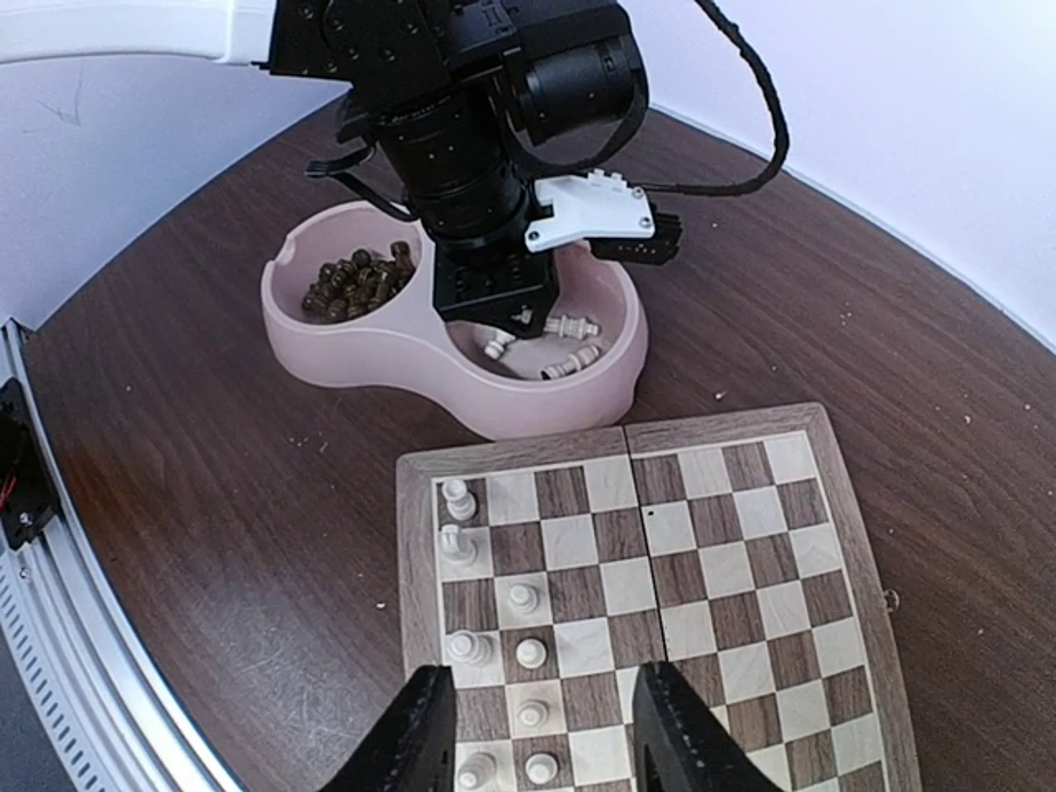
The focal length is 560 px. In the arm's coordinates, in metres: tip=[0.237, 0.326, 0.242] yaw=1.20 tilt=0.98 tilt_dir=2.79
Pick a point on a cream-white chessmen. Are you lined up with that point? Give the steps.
Cream-white chessmen: at (459, 502)
Where the gripper would land if lowered vertically: (558, 703)
Offset right in the image ≈ -0.054 m
Offset up in the image ≈ 0.115 m
Image right, in the arm's axes = (cos(yaw), sin(yaw)) = (cos(1.20), sin(1.20)) = (0.362, 0.932)
Image up, in the arm's axes = (-sin(yaw), cos(yaw)) = (-0.932, 0.362)
Move = offset right * image right + offset up * image up = -0.054 * (0.362, 0.932) + 0.115 * (-0.932, 0.362) = (-0.127, -0.009) m
New position = tip + move = (0.237, 0.326) + (-0.127, -0.009) = (0.110, 0.317) m
Distance to move = sqrt((-0.127)^2 + (-0.009)^2) = 0.127 m
Lined up (within 0.02 m)? 0.127 >= 0.02, so no
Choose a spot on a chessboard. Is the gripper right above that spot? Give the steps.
Chessboard: at (698, 543)
Where the gripper would land if lowered vertically: (558, 703)
Offset right in the image ≈ 0.083 m
Offset up in the image ≈ 0.087 m
Image right, in the arm's axes = (cos(yaw), sin(yaw)) = (cos(1.20), sin(1.20)) = (0.362, 0.932)
Image up, in the arm's axes = (-sin(yaw), cos(yaw)) = (-0.932, 0.362)
Move = offset right * image right + offset up * image up = 0.083 * (0.362, 0.932) + 0.087 * (-0.932, 0.362) = (-0.051, 0.109) m
New position = tip + move = (0.237, 0.326) + (-0.051, 0.109) = (0.186, 0.435) m
Distance to move = sqrt((-0.051)^2 + 0.109^2) = 0.120 m
Lined up (within 0.02 m)? 0.120 >= 0.02, so no
